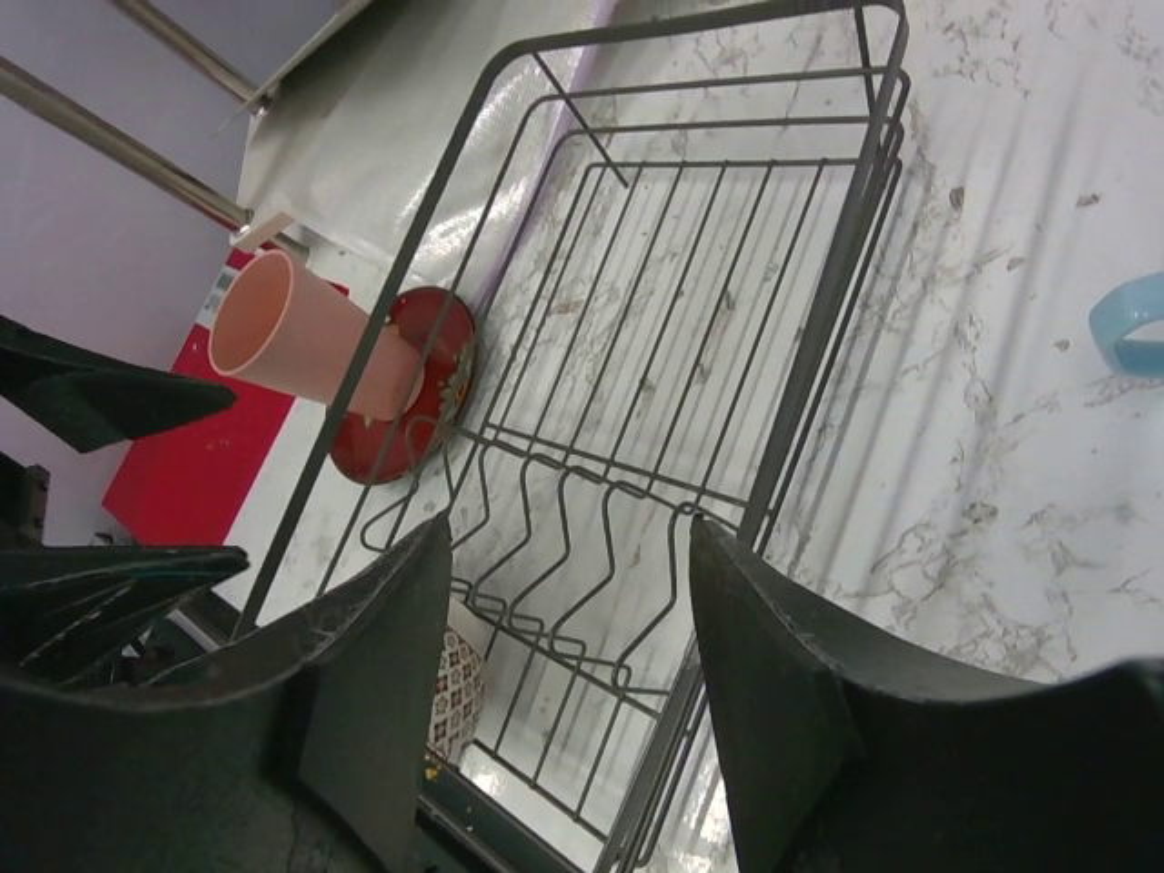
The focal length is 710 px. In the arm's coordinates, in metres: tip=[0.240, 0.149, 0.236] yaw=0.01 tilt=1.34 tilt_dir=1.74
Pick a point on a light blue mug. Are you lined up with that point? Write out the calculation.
Light blue mug: at (1130, 308)
Going straight down, the gripper lands at: (846, 656)
Error right in the picture ~ 0.124 m
Error up in the picture ~ 0.082 m
Picture right, in the arm's axes = (cos(yaw), sin(yaw)) = (cos(0.01), sin(0.01)) = (1.000, 0.010)
Picture up, in the arm's axes = (-sin(yaw), cos(yaw)) = (-0.010, 1.000)
Move = error right * picture right + error up * picture up = 0.124 * (1.000, 0.010) + 0.082 * (-0.010, 1.000) = (0.123, 0.083) m
New position = tip + move = (0.240, 0.149) + (0.123, 0.083) = (0.363, 0.232) m
Length of the move = sqrt(0.123**2 + 0.083**2) = 0.148 m
Lined up (within 0.02 m)? 0.148 >= 0.02, so no
